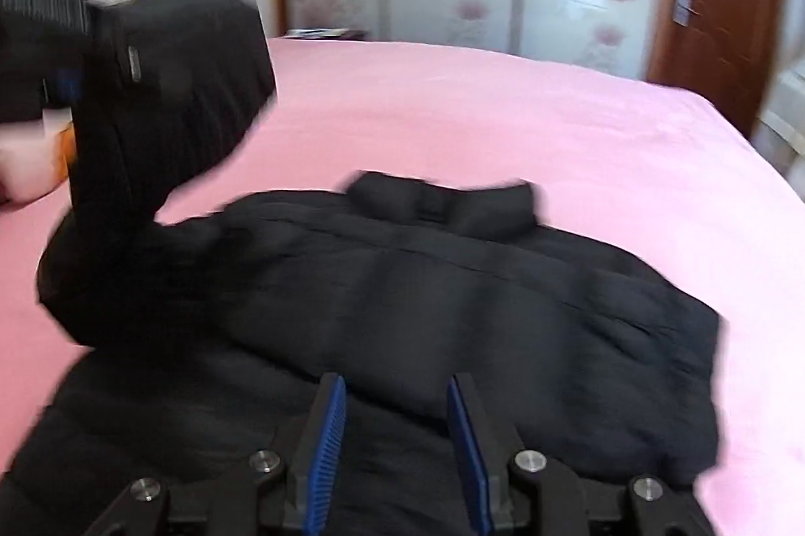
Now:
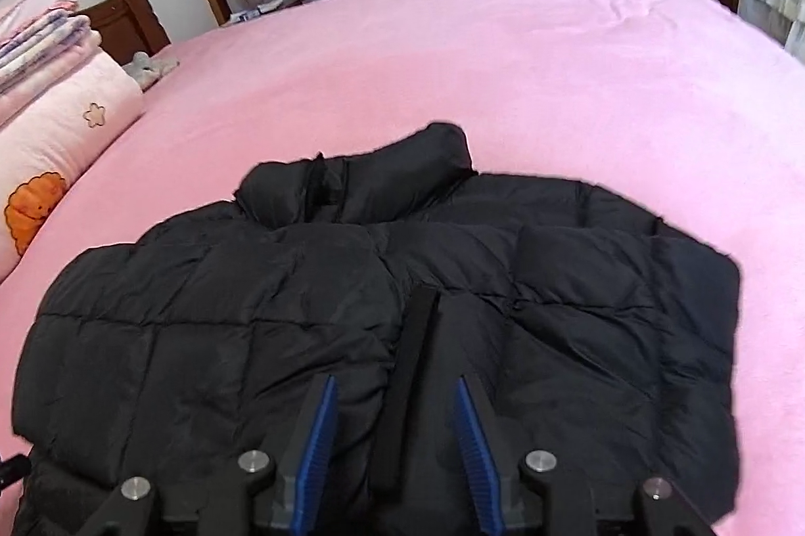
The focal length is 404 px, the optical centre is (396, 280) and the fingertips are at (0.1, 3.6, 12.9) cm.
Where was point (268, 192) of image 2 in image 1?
[382, 195]
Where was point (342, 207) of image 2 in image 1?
[445, 224]
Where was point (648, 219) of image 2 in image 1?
[664, 282]
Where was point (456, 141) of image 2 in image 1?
[538, 199]
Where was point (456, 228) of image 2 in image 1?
[538, 256]
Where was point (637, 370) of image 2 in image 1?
[659, 364]
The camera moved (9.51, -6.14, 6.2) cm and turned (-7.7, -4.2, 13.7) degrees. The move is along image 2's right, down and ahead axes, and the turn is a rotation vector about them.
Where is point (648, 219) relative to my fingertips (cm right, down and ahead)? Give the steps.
In image 1: (664, 282)
Lens distortion: too large to triangulate
Depth ≈ 21.6 cm
Right of the camera ≈ 15.8 cm
Down from the camera ≈ -3.8 cm
From the fingertips = (right, down, depth) − fingertips = (15.8, -3.8, 21.6) − (0.1, 3.6, 12.9) = (15.7, -7.4, 8.7) cm
Between the fingers? no
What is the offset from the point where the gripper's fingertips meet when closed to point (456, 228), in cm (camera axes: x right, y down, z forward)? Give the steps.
In image 1: (538, 256)
Lens distortion: too large to triangulate
Depth ≈ 23.6 cm
Right of the camera = (x − centre x) × depth / focal length = (456 − 396) × 23.6 / 404 = 3.5 cm
Down from the camera = (y − centre y) × depth / focal length = (228 − 280) × 23.6 / 404 = -3.0 cm
From the fingertips = (right, down, depth) − fingertips = (3.5, -3.0, 23.6) − (0.1, 3.6, 12.9) = (3.4, -6.6, 10.7) cm
Between the fingers? no
